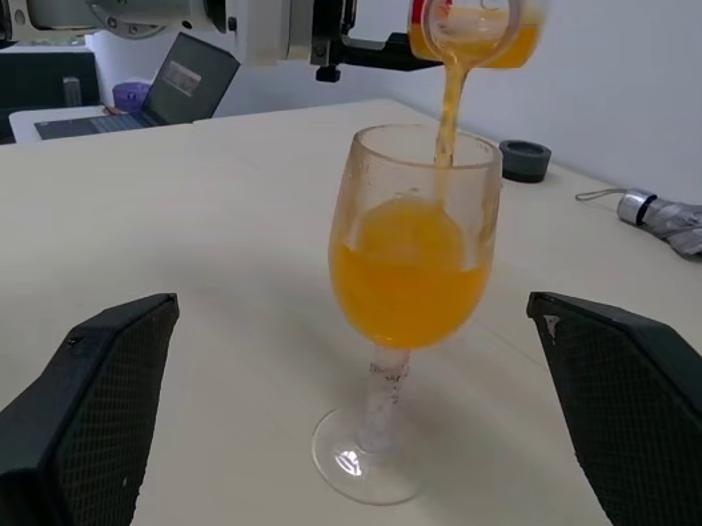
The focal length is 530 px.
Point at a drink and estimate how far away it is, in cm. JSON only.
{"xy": [406, 286], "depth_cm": 19.7}
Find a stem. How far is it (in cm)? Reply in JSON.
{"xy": [389, 366], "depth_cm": 24.5}
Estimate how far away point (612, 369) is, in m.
0.077
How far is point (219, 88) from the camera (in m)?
0.917
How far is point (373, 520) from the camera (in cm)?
24.2
